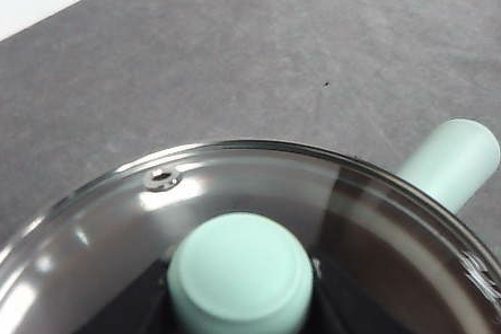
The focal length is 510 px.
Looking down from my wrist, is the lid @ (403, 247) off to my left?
Nope
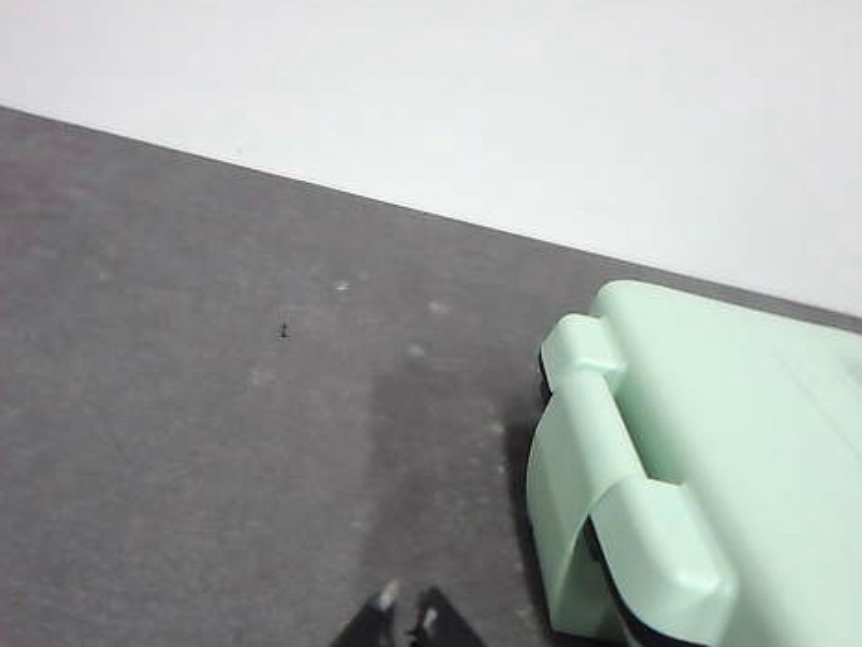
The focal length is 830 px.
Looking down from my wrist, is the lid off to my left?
Nope
